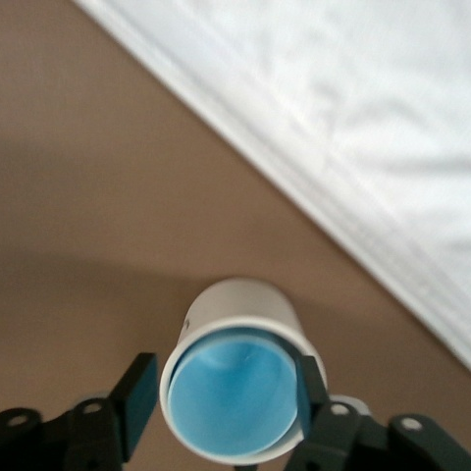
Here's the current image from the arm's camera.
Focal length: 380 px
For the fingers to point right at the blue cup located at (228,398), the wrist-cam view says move down.
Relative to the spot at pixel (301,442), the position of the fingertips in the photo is higher.
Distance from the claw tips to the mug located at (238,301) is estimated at 3.1 inches.
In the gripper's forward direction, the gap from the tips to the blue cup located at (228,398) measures 3.6 inches.
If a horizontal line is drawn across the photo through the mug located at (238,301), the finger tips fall below it.
